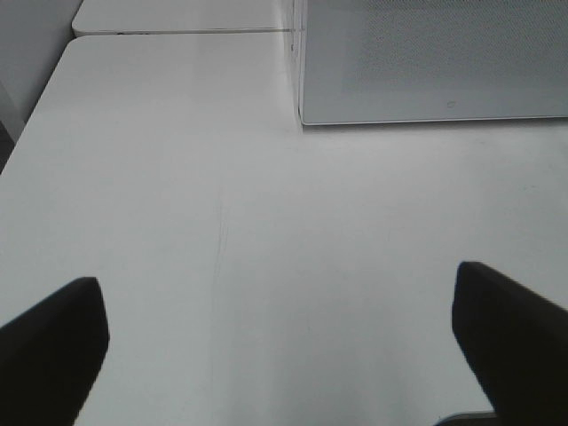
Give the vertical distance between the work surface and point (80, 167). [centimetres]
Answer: 0
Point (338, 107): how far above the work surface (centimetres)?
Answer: 4
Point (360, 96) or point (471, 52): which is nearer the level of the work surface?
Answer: point (360, 96)
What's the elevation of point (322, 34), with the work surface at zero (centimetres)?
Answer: 13
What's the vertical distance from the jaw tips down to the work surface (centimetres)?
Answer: 25
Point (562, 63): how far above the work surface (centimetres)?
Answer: 8
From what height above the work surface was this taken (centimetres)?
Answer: 36
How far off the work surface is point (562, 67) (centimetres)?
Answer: 7
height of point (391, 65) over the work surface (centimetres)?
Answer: 9
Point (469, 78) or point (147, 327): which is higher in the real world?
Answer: point (469, 78)
